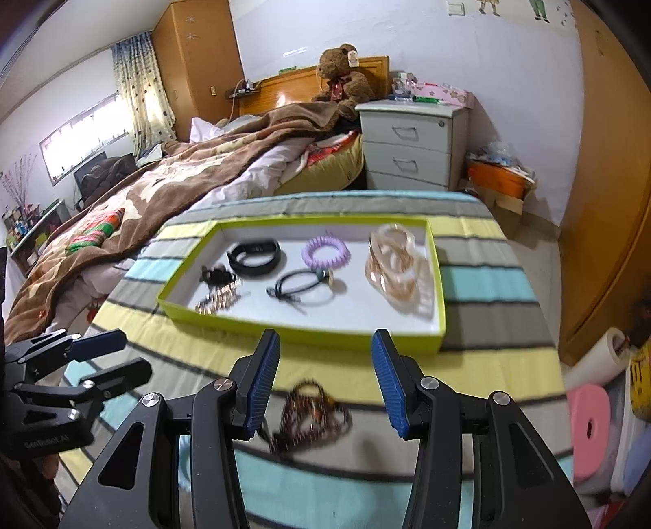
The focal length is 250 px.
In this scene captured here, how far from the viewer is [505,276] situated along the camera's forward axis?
0.219 metres

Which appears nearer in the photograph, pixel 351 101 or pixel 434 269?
pixel 434 269

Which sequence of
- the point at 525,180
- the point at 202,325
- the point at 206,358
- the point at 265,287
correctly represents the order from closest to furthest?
1. the point at 206,358
2. the point at 202,325
3. the point at 265,287
4. the point at 525,180

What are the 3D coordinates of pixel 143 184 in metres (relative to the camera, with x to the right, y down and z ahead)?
(-0.873, -0.429, 0.928)

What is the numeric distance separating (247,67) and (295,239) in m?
2.292

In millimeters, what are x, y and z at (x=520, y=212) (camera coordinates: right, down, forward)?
(852, -264, 816)

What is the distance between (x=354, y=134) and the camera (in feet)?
3.285

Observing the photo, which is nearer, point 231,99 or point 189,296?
point 189,296

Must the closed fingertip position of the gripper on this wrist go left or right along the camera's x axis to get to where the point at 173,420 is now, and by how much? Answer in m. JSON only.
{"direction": "left", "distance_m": 0.051}

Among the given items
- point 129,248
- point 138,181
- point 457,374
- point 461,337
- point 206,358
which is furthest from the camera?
point 138,181

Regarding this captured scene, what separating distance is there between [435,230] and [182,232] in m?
0.412

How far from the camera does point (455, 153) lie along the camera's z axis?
82.0 centimetres

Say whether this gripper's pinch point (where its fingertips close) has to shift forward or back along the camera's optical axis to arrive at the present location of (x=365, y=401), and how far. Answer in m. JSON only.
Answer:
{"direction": "forward", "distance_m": 0.033}

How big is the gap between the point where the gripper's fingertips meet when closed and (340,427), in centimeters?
7.4

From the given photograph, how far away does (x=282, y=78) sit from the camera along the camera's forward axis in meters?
1.403

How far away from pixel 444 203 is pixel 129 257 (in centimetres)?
70.1

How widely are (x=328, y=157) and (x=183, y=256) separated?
2.525ft

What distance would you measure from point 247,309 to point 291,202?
224 mm

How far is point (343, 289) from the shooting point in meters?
0.242

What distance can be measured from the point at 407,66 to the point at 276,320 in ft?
4.743

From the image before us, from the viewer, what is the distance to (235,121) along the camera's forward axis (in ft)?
5.377

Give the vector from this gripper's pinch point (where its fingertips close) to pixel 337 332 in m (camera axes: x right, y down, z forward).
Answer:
(0.008, 0.005, 0.044)

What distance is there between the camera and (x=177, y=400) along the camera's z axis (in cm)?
7.0

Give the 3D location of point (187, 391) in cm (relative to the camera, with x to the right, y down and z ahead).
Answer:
(-12.1, 10.5, 18.2)

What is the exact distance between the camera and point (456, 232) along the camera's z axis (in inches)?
11.23

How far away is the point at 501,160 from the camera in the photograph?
34.36 inches

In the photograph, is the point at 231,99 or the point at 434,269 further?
the point at 231,99
